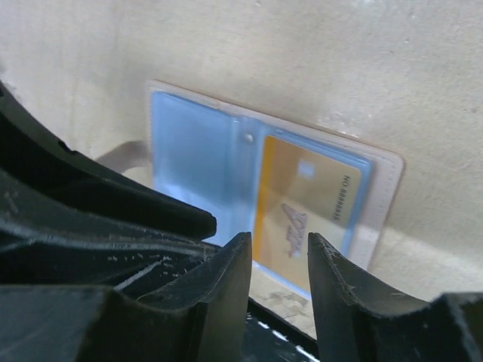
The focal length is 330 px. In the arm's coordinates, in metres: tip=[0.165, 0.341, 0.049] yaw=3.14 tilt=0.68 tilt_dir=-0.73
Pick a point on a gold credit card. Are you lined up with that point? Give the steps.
Gold credit card: pixel (308, 188)
Spot straight below the gripper: (314, 211)
Offset right in the picture ≈ -0.004 m
Offset up in the picture ≈ 0.013 m
Picture right, in the arm's axes = (cos(yaw), sin(yaw)) = (cos(3.14), sin(3.14)) = (-1.000, 0.002)
Picture up, in the arm's axes = (-sin(yaw), cos(yaw)) = (-0.002, -1.000)
Move = offset right × picture right + offset up × picture up = -0.004 × (-1.000, 0.002) + 0.013 × (-0.002, -1.000) = (0.004, -0.013) m
Target = tip + move = (0.165, 0.341) + (0.004, -0.013) = (0.169, 0.328) m
Distance to move = √(0.004² + (-0.013)²) = 0.014 m
Lined up (within 0.02 m)? 0.014 < 0.02, so yes
